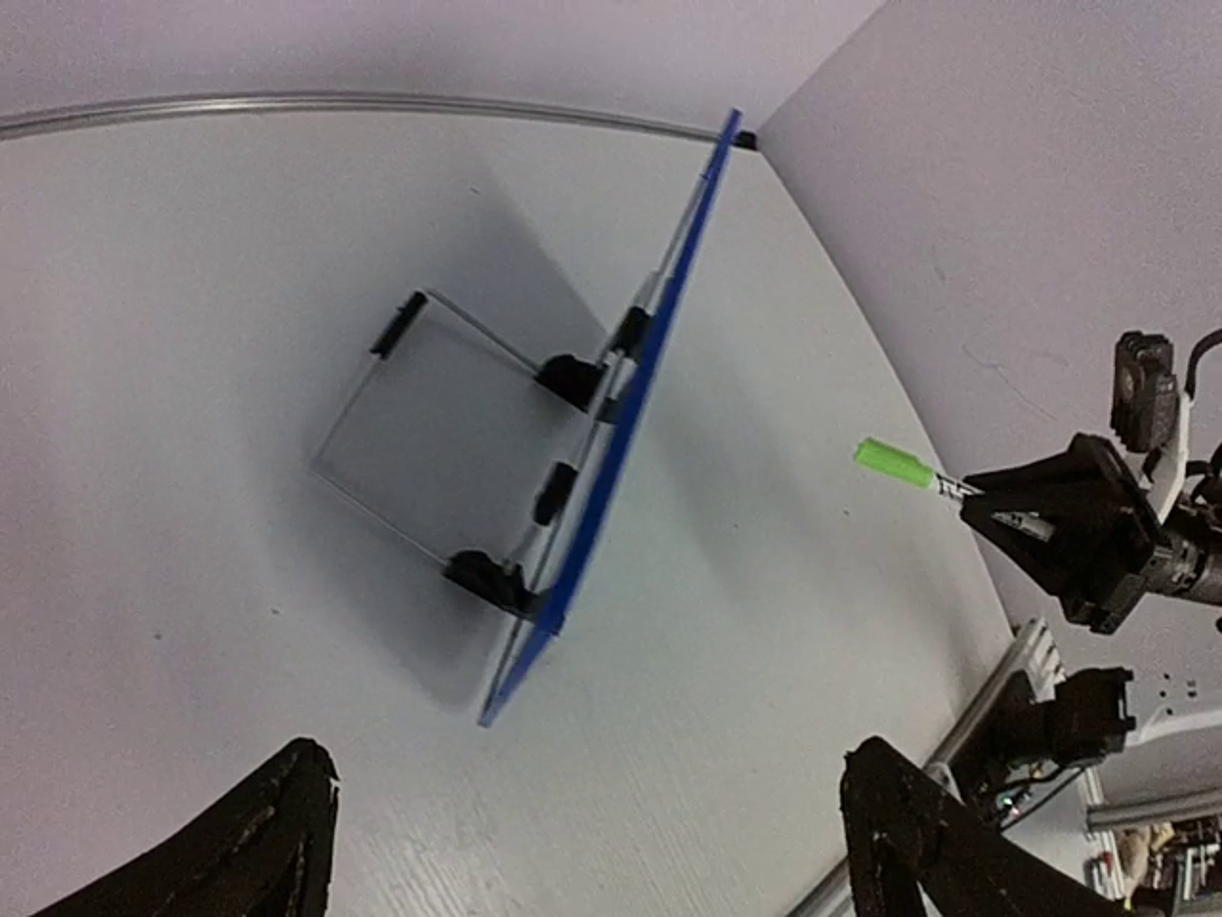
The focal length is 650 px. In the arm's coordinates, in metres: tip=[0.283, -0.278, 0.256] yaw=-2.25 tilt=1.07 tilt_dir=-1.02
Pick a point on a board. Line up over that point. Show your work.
Board: at (631, 411)
Spot straight below the gripper: (335, 767)
Offset right in the image: about 0.028 m
Offset up in the image: about 0.094 m
Image right, in the arm's axes = (cos(yaw), sin(yaw)) = (cos(-2.25), sin(-2.25)) = (-0.628, -0.778)
Image up, in the arm's axes = (-sin(yaw), cos(yaw)) = (0.778, -0.628)
Move = offset right * image right + offset up * image up = 0.028 * (-0.628, -0.778) + 0.094 * (0.778, -0.628) = (0.056, -0.081) m
Goal = tip + move = (0.283, -0.278) + (0.056, -0.081) = (0.339, -0.359) m
Distance to move = sqrt(0.056^2 + (-0.081)^2) = 0.098 m
Already lined up (within 0.02 m)? 0.098 >= 0.02, so no
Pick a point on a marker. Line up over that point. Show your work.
Marker: at (898, 465)
Spot straight below the gripper: (335, 767)
Offset right in the image: about 0.215 m
Offset up in the image: about 0.143 m
Image right, in the arm's axes = (cos(yaw), sin(yaw)) = (cos(-2.25), sin(-2.25)) = (-0.628, -0.778)
Image up, in the arm's axes = (-sin(yaw), cos(yaw)) = (0.778, -0.628)
Move = offset right * image right + offset up * image up = 0.215 * (-0.628, -0.778) + 0.143 * (0.778, -0.628) = (-0.024, -0.257) m
Goal = tip + move = (0.283, -0.278) + (-0.024, -0.257) = (0.259, -0.535) m
Distance to move = sqrt((-0.024)^2 + (-0.257)^2) = 0.258 m
Already lined up (within 0.02 m)? 0.258 >= 0.02, so no
